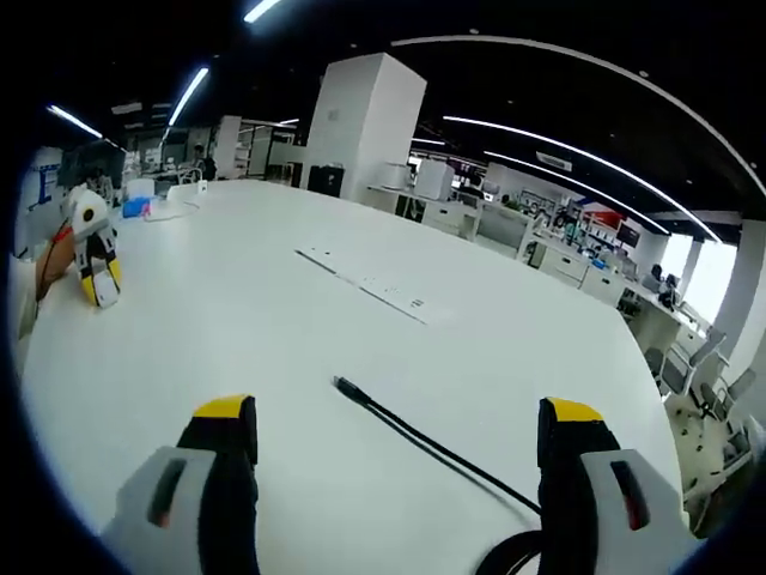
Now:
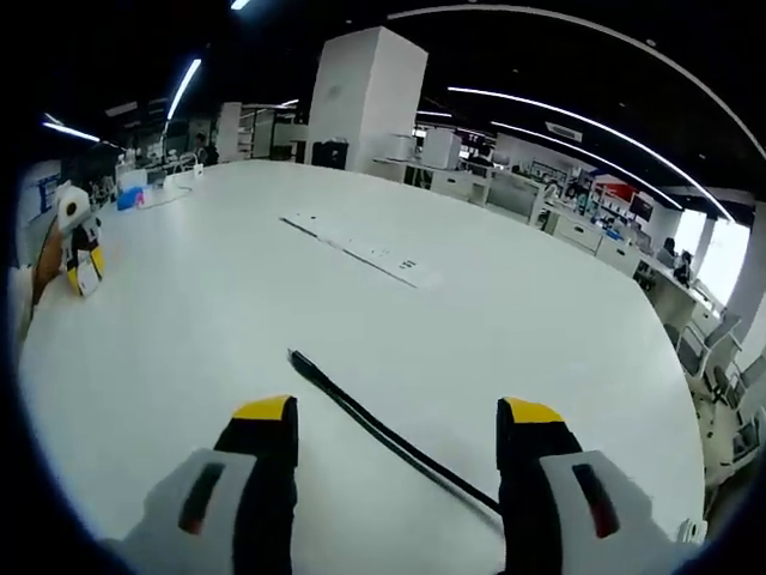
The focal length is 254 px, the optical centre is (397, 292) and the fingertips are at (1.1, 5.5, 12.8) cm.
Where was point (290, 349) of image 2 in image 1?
[336, 376]
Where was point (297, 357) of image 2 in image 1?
[343, 382]
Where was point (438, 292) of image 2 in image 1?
[445, 329]
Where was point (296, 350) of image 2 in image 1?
[341, 377]
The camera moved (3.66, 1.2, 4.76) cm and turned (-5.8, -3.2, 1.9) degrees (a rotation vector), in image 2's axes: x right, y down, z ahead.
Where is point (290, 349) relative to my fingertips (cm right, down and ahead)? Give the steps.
Match in image 1: (336, 376)
Lens distortion: small
Corrected for the turn = (336, 376) rotated by (5.8, 3.2, -1.9) degrees = (355, 349)
Shift in x = 355 - 290 = 65 px
Pixels from centre = 355 - 397 = -42 px
Depth = (focal length * move right - pixels from centre * move ahead) / shift = (254 * 3.66 - (-42) * 4.76) / 65 = (929.64 - (-199.92)) / 65 = 1129.56 / 65 = 17.4 cm
Right of the camera: about -8.1 cm
Down from the camera: about 4.3 cm
Offset = (right, down, depth) - fingertips = (-8.1, 4.3, 17.4) - (1.1, 5.5, 12.8) = (-9.2, -1.2, 4.6) cm
Would closing now pinch that exact spot? no
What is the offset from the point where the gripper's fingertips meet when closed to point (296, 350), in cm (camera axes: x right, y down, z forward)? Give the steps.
Match in image 1: (341, 377)
Lens distortion: too large to triangulate
Depth: about 15.9 cm
Right of the camera: about -6.9 cm
Down from the camera: about 4.0 cm
Offset = (right, down, depth) - fingertips = (-6.9, 4.0, 15.9) - (1.1, 5.5, 12.8) = (-8.0, -1.5, 3.1) cm
Would closing now pinch that exact spot? no
